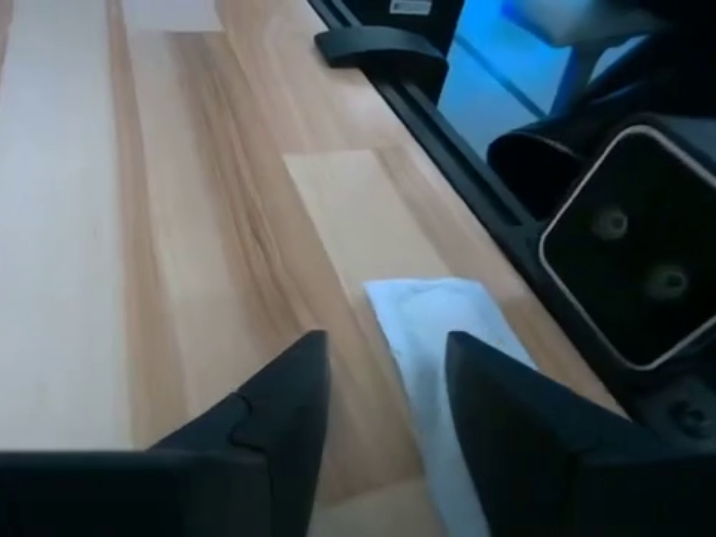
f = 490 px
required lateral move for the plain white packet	right
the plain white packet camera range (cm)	12.5
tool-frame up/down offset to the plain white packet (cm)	0.4 up
